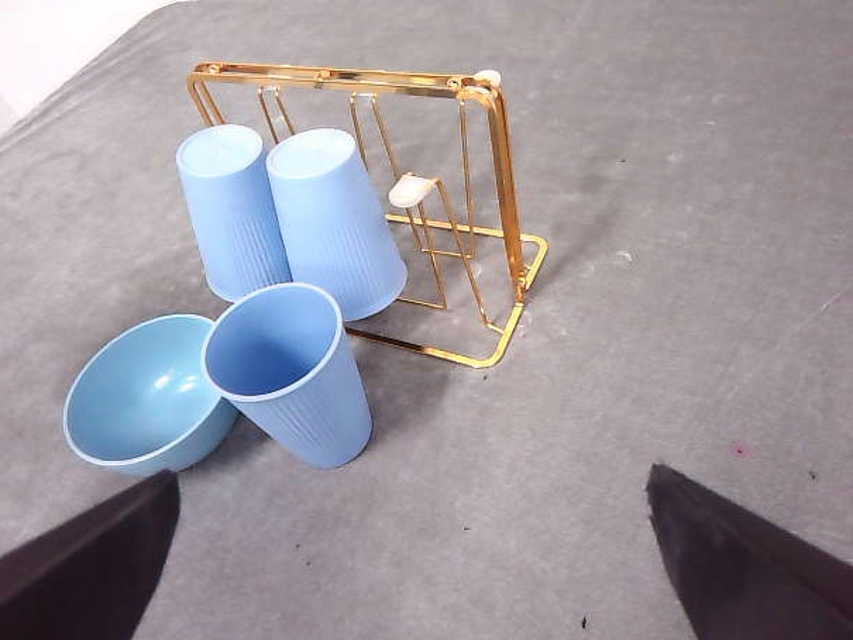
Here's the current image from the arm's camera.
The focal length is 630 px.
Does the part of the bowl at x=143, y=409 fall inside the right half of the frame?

No.

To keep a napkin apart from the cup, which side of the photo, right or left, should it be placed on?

Right.

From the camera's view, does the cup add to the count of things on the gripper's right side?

No.

